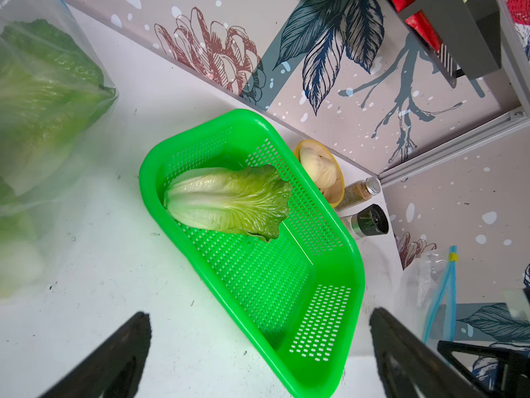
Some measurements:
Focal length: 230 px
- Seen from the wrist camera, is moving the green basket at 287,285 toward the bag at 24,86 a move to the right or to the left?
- Left.
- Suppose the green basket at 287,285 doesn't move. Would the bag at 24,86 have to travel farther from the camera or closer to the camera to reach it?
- Farther.
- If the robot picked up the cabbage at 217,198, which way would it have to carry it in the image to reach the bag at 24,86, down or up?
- Up.
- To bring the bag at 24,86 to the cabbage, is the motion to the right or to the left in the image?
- Right.
